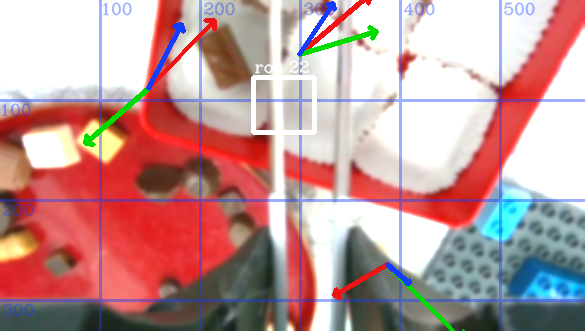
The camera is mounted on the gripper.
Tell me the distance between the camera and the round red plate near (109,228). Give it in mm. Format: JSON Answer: {"result_mm": 303}
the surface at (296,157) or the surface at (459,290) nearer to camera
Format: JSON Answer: {"result": "surface at (296,157)"}
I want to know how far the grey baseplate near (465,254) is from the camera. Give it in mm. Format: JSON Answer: {"result_mm": 290}
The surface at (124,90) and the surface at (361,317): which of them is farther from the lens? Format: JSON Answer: {"result": "surface at (124,90)"}
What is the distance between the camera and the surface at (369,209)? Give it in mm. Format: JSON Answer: {"result_mm": 292}
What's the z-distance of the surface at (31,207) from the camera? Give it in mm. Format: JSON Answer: {"result_mm": 300}
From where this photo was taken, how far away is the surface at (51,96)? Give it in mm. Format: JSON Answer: {"result_mm": 272}
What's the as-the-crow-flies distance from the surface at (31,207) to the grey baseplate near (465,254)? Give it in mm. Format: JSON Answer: {"result_mm": 336}
